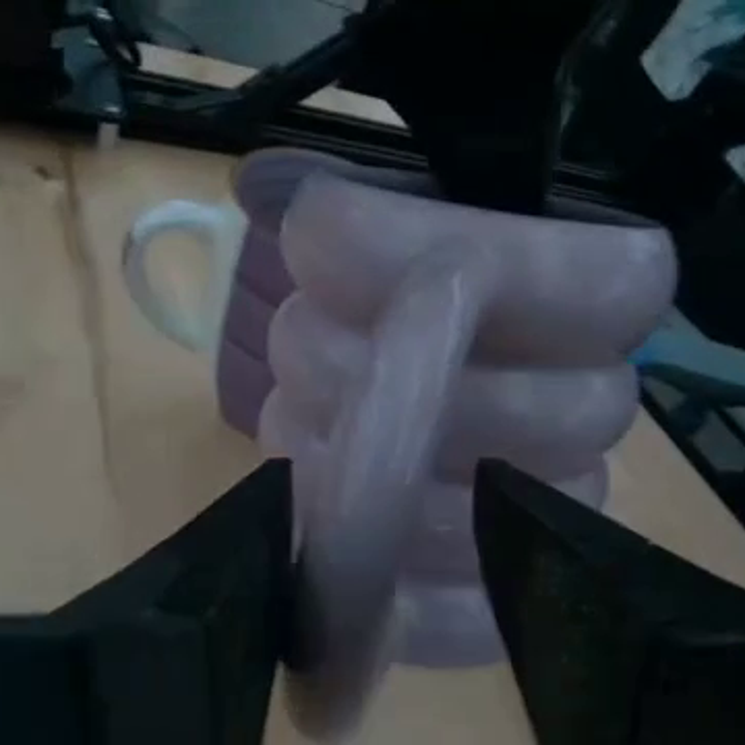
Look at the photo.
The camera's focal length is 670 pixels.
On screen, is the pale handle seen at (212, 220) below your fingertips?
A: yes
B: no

B

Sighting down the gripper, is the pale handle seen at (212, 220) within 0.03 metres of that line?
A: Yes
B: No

B

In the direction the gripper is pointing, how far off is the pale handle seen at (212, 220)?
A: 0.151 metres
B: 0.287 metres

A

